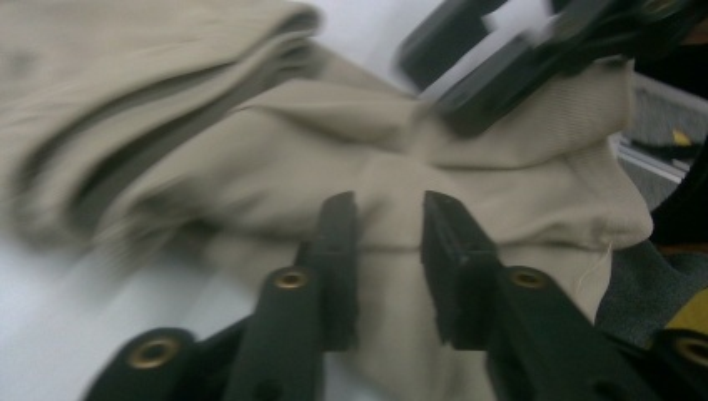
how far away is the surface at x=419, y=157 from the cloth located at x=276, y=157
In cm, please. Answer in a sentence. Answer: The distance separating the cloth located at x=276, y=157 and the surface at x=419, y=157 is roughly 5.5 cm.
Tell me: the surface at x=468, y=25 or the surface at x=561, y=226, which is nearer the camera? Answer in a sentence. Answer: Measured from the camera, the closer of the surface at x=468, y=25 and the surface at x=561, y=226 is the surface at x=561, y=226.
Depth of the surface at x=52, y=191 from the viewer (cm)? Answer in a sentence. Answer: The z-distance from the camera to the surface at x=52, y=191 is 9.9 cm.
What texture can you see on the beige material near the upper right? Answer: It has a ribbed texture made of fine parallel lines.
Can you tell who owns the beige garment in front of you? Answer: No, I can't tell who owns it from the photo.
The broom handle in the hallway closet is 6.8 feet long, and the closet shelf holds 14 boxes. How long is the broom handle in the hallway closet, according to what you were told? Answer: 6.8 feet
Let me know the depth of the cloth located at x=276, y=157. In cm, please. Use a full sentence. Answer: The distance from the camera to the cloth located at x=276, y=157 comes out to 11.7 cm.
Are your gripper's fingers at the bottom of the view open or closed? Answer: They are open.
